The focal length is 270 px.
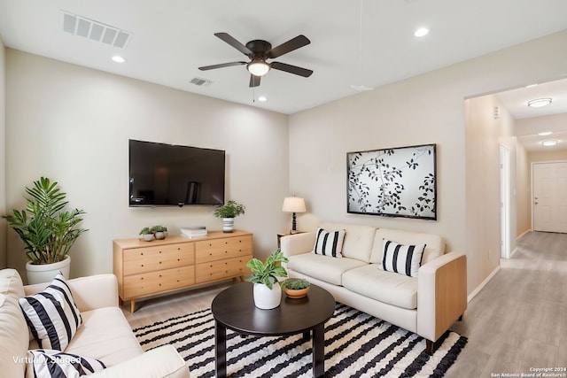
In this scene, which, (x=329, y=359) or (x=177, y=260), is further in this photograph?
(x=177, y=260)

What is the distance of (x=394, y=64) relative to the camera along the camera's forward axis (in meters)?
2.97

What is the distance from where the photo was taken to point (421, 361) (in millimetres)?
2096

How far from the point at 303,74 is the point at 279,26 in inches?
18.0

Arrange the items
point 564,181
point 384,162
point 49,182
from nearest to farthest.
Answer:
point 49,182 → point 384,162 → point 564,181

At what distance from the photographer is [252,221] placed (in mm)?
4453

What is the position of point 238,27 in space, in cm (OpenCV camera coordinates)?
(-38, -138, 232)

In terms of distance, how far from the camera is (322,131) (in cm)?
445

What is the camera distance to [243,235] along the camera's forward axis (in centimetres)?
379

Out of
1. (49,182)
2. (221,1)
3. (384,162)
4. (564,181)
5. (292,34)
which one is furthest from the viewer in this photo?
(564,181)

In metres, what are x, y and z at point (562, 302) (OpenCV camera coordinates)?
(3.16, 1.28, 3.08)

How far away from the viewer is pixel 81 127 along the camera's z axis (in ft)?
9.98

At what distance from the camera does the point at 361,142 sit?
3889 mm

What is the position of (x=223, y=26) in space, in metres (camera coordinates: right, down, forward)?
(-0.51, -1.38, 2.30)

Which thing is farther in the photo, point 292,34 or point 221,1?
point 292,34

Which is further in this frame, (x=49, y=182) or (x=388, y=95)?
(x=388, y=95)

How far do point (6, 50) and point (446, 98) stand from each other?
4.56m

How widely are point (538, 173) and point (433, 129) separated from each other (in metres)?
7.39

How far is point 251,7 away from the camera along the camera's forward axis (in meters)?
2.06

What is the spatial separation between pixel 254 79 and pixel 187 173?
163 cm

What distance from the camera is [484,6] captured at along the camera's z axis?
2029mm

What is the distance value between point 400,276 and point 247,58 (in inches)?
110

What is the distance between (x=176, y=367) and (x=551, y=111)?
6.57m
